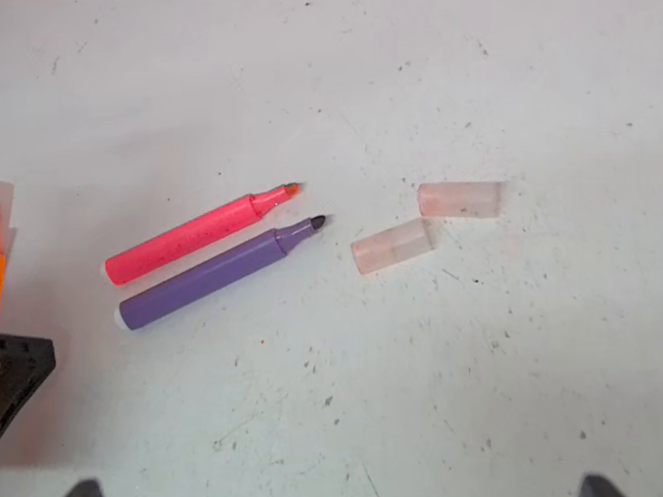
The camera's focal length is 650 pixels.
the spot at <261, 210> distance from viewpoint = 35.4 centimeters.
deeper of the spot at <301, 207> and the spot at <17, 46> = The spot at <17, 46>.
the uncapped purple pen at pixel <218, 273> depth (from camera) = 34.0 centimeters.
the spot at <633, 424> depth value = 24.2 centimeters.
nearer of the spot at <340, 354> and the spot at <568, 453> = The spot at <568, 453>.
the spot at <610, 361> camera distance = 25.4 centimeters.
